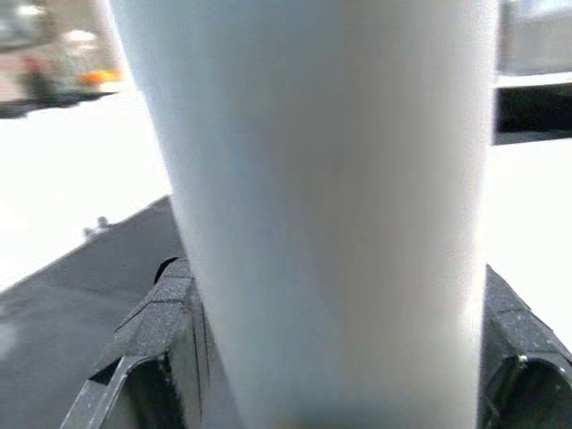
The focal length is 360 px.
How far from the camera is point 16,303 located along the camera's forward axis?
39.7cm

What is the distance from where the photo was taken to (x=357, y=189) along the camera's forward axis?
1.78 inches

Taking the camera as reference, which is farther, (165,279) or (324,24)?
(165,279)

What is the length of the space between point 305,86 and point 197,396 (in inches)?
2.50

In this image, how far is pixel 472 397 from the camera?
0.06 meters

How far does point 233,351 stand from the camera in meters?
0.06

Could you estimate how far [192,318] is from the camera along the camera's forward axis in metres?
0.07

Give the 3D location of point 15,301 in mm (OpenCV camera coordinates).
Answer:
(-301, 101, 401)

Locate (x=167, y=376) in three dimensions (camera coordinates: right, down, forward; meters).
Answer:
(-0.021, 0.029, 0.062)

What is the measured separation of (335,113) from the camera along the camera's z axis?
4.2 cm

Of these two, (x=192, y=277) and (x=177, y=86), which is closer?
(x=177, y=86)

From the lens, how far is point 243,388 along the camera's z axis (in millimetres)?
62

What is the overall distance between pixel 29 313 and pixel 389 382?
0.44 m

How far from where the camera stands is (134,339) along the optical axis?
2.48 inches

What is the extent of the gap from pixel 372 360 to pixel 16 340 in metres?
0.40

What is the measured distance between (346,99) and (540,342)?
0.06m

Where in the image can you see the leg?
[330,206]
